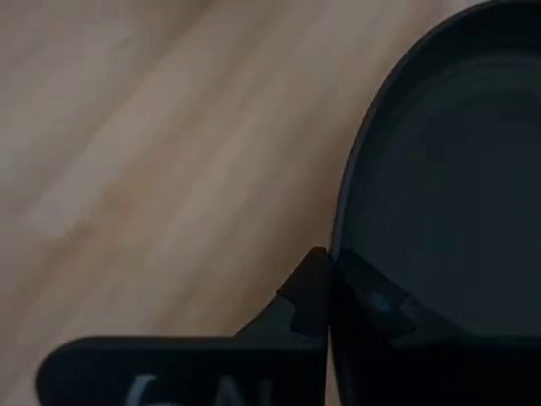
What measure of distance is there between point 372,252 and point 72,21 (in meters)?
0.193

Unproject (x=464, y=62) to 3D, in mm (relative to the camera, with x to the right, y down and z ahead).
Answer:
(74, -53, 132)

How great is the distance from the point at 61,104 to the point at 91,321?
10.6 centimetres

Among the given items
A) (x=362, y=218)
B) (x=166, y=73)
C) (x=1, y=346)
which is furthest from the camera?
(x=166, y=73)

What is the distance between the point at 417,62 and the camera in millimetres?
122

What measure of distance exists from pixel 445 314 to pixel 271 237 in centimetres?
10.0

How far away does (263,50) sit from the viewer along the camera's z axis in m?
0.222

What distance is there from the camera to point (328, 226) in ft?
0.681

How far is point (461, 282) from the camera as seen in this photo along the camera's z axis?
0.407 feet

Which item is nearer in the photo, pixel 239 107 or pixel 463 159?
pixel 463 159

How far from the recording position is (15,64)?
188mm

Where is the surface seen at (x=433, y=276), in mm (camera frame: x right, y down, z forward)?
(57, 26, 122)

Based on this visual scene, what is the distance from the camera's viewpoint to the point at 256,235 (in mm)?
197

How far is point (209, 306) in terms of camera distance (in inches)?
7.26

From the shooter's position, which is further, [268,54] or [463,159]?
[268,54]

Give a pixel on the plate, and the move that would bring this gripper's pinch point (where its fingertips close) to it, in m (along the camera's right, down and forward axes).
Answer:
(503, 192), offset (0.070, -0.024, 0.025)

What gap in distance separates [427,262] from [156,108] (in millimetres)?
155

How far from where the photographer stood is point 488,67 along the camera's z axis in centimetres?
13.5
